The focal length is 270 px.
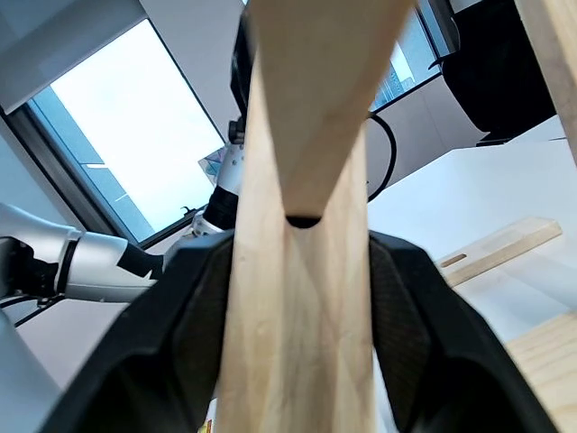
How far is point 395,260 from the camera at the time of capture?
0.070 m

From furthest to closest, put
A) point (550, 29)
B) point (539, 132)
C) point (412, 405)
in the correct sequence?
point (539, 132) > point (550, 29) > point (412, 405)

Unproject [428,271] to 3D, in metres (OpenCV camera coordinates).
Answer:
(0.033, 0.010, 0.067)

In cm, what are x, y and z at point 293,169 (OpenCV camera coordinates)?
(0.0, -1.4, 6.5)

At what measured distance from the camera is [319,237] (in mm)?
84

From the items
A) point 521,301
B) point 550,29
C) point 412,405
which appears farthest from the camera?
point 521,301

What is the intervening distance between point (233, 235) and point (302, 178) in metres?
0.033

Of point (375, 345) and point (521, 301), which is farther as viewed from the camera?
point (521, 301)

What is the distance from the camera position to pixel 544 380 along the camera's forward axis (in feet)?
0.581

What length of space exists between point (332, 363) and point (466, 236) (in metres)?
0.387

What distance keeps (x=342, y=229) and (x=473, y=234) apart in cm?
38.0

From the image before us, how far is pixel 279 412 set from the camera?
0.073 m

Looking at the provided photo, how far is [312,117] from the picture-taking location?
0.175ft

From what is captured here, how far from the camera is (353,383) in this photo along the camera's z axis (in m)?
0.074

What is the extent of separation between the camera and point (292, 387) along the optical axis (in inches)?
2.93

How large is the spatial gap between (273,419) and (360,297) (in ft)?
0.131

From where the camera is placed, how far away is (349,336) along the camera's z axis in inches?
3.03

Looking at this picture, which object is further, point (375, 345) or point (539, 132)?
point (539, 132)

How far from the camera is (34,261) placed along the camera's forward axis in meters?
0.291

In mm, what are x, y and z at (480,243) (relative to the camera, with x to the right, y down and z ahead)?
(221, 17, 322)

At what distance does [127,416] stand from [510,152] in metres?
0.736

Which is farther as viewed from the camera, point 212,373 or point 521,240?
point 521,240
